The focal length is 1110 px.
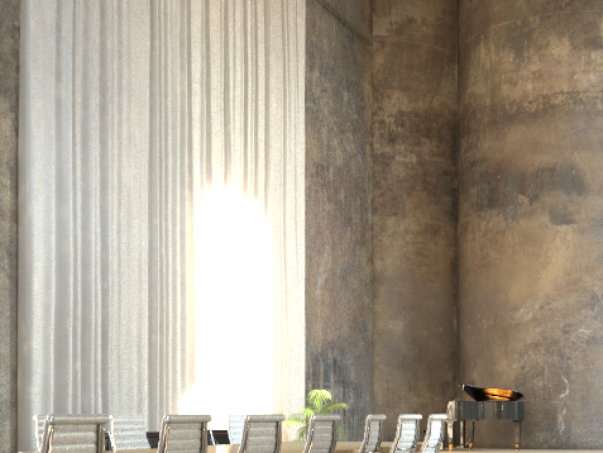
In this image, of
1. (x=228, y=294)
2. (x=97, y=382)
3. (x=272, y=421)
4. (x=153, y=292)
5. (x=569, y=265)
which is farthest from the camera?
(x=569, y=265)

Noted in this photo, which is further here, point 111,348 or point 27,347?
point 111,348

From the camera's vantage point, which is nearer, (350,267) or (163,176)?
(163,176)

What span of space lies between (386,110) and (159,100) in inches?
367

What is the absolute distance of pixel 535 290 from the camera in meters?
22.1

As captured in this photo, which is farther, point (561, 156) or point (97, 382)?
point (561, 156)

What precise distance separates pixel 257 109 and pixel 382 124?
614cm

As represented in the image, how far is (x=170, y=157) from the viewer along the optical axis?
15906mm

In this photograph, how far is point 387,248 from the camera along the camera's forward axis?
23848 mm

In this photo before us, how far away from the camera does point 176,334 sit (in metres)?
15.7

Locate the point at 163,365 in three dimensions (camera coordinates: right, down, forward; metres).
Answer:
(-1.87, 1.87, 15.22)

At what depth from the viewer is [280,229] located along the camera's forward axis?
19138 millimetres

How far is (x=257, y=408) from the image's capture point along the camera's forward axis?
58.6ft

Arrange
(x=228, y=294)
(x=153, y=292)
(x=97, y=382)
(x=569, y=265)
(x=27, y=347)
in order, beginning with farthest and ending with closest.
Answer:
(x=569, y=265)
(x=228, y=294)
(x=153, y=292)
(x=97, y=382)
(x=27, y=347)

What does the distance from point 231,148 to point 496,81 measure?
791 cm

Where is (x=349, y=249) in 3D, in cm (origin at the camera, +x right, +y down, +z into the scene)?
(96, 47, 2254)

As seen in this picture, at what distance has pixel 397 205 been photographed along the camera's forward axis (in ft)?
78.9

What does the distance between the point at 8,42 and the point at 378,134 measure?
12.0 metres

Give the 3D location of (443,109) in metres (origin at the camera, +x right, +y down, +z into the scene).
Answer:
(3.10, -2.51, 24.90)

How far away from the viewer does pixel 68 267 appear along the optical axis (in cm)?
1345

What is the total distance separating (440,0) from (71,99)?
519 inches

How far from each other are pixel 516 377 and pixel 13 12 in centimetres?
1260

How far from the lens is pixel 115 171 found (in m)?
14.7
